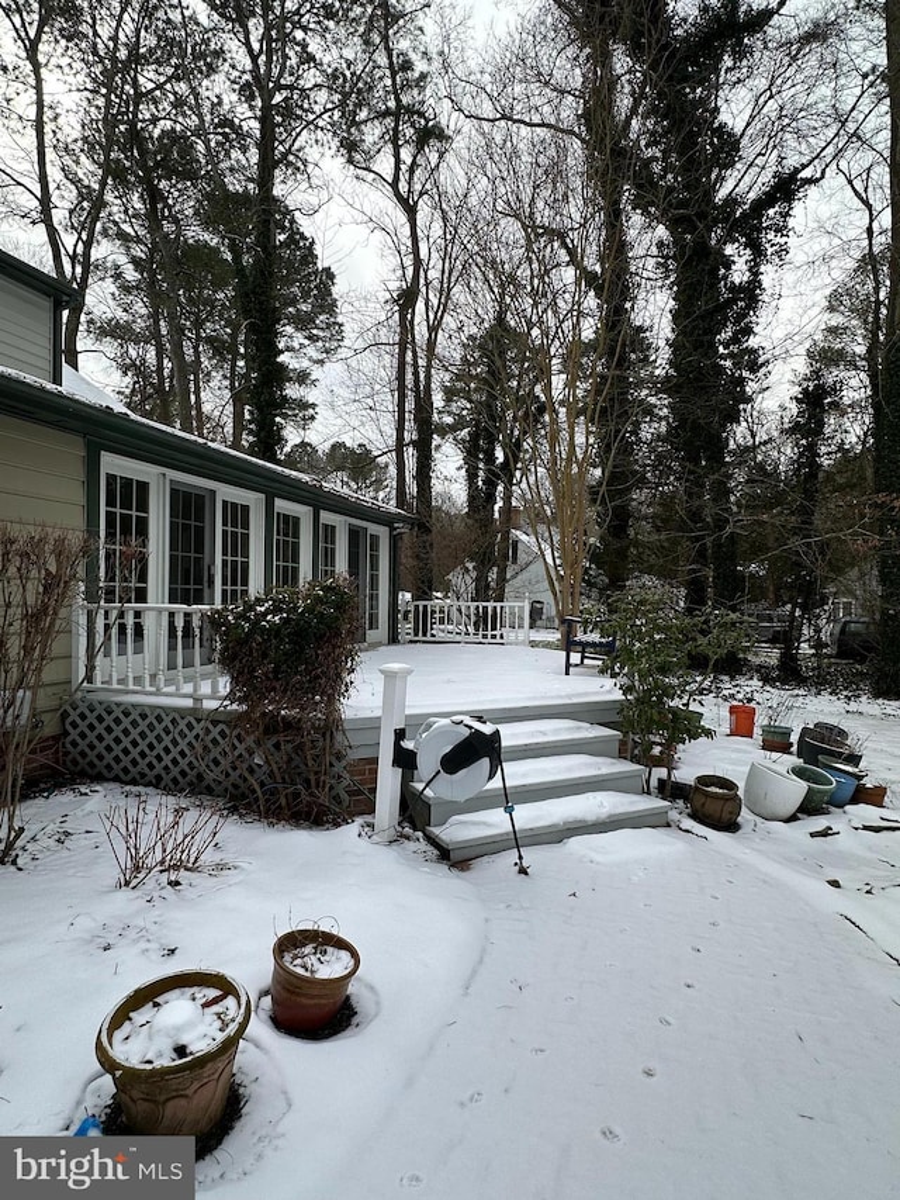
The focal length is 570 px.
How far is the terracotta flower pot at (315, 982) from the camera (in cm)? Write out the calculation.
Edges: (311, 928), (311, 1035)
Actual size ≈ 35.8 cm
Size in the image = 1035 - 928 = 107 px
Distance from the camera = focal length × actual size / size in the image = 570 × 35.8 / 107 = 190.7 cm
